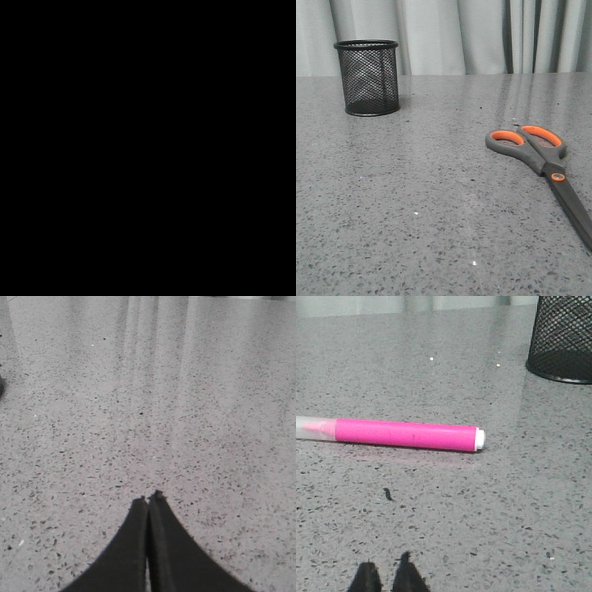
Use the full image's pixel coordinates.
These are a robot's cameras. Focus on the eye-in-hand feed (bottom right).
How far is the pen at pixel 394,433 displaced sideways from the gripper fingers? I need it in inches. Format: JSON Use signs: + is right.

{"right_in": 0.3}

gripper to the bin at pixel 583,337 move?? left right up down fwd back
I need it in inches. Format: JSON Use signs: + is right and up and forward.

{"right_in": 6.5, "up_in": 2.4, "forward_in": 10.0}

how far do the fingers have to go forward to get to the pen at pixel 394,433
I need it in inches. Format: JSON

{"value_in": 6.1}

